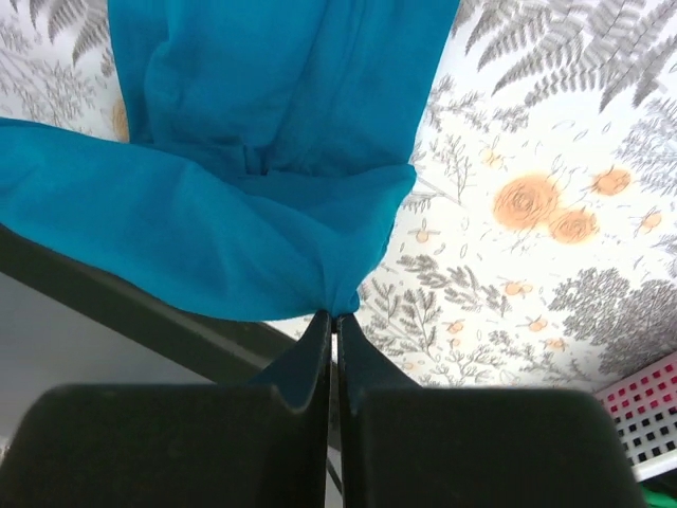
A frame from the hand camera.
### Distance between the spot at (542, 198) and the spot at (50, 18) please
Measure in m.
around 0.356 m

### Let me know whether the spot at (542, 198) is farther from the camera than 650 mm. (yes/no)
no

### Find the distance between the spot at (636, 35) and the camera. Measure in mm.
around 232 mm

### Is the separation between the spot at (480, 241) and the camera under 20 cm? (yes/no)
no

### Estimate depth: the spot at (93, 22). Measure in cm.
around 27.1 cm

